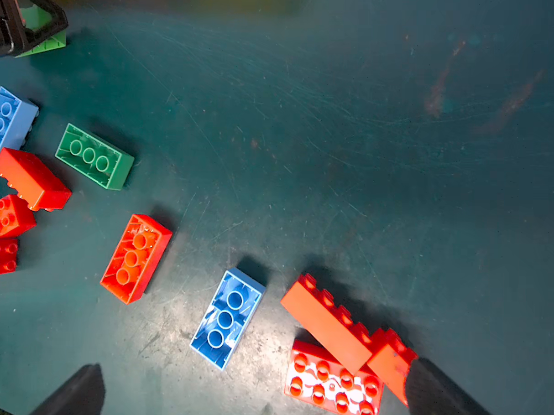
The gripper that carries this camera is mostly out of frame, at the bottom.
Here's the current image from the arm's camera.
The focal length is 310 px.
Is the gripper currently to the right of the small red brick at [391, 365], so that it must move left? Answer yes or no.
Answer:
no
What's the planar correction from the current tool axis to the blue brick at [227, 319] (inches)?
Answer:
left 0.3 inches and down 3.7 inches
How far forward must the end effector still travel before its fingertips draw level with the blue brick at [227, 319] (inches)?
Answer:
about 4.6 inches
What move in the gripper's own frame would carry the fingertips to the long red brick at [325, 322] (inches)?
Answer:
right 2.3 inches, down 2.8 inches and forward 3.6 inches
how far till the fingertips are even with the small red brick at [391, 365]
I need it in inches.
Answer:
about 2.7 inches
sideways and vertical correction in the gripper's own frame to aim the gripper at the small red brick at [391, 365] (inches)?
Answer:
right 3.8 inches and down 3.3 inches
